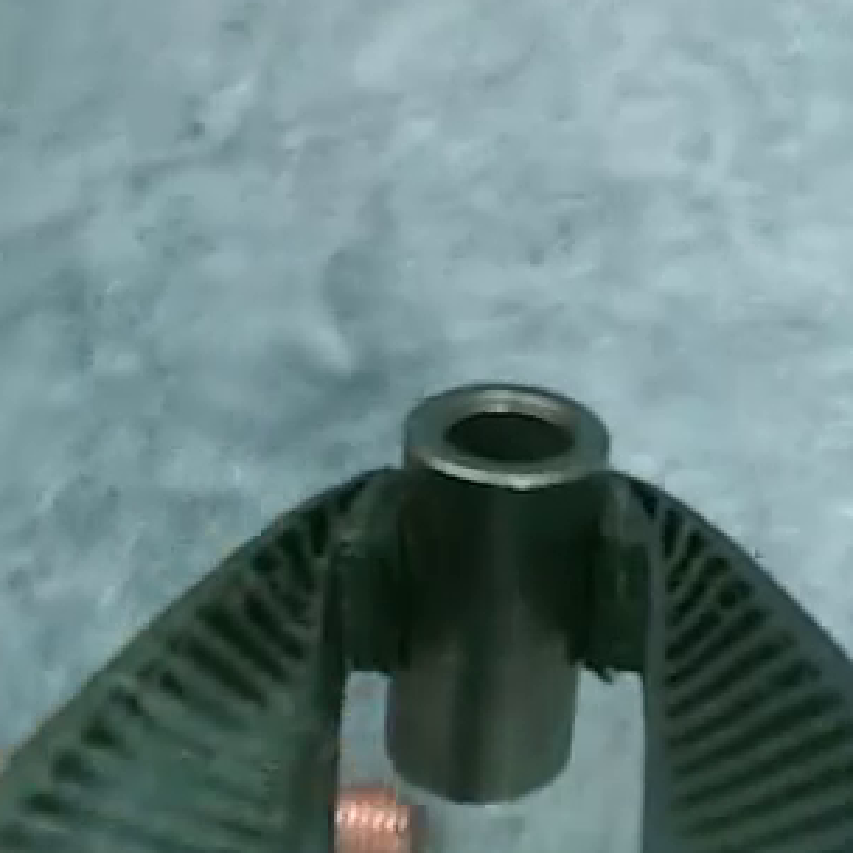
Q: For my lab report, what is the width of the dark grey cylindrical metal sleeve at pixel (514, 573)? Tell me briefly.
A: About 0.7 inches.
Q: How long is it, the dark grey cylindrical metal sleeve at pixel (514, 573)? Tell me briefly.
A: About 1.5 inches.
